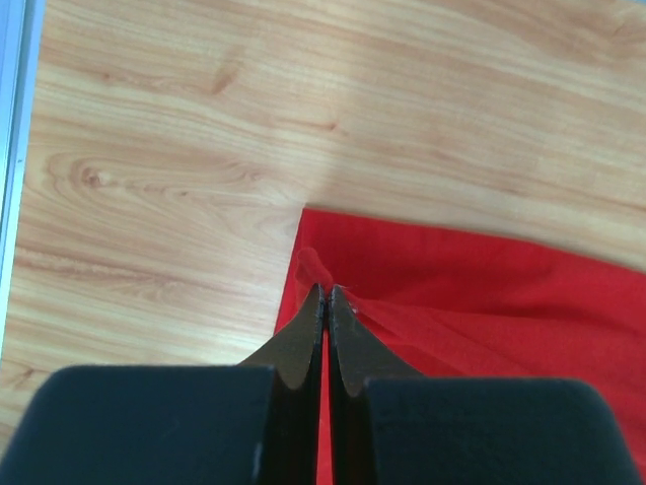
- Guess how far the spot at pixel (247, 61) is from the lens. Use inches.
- I'd say 8.0 in.
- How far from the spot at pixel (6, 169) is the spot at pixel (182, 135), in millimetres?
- I'd say 101 mm.
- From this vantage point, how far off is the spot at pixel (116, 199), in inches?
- Estimated at 8.5 in.
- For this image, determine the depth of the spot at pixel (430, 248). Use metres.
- Approximately 0.208 m.
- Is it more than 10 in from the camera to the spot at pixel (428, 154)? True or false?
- false
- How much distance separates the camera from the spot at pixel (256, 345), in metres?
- Around 0.224 m.
